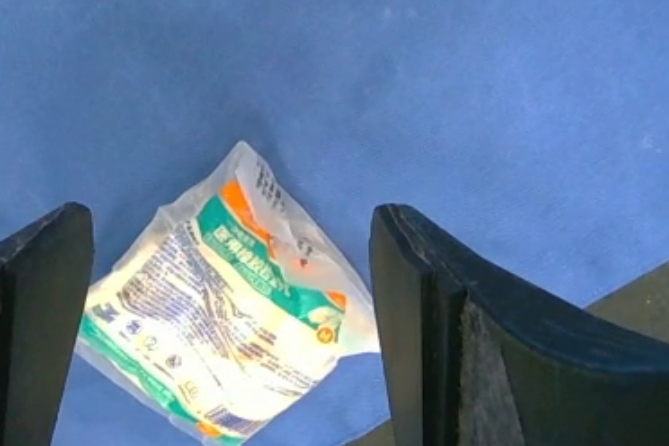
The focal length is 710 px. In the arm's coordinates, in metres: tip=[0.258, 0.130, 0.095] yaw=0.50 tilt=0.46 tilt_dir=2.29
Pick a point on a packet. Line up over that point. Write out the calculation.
Packet: at (232, 308)
Going straight down, the gripper lands at: (260, 90)
Error right in the picture ≈ -0.007 m
Error up in the picture ≈ -0.068 m
Picture right, in the arm's axes = (cos(yaw), sin(yaw)) = (cos(0.50), sin(0.50)) = (0.878, 0.479)
Picture up, in the arm's axes = (-sin(yaw), cos(yaw)) = (-0.479, 0.878)
Move = error right * picture right + error up * picture up = -0.007 * (0.878, 0.479) + (-0.068) * (-0.479, 0.878) = (0.026, -0.063) m
Target = tip + move = (0.258, 0.130) + (0.026, -0.063) = (0.284, 0.067) m
Length of the move = sqrt(0.026^2 + (-0.063)^2) = 0.068 m
Lined up to begin with (within 0.02 m)? 0.068 >= 0.02, so no
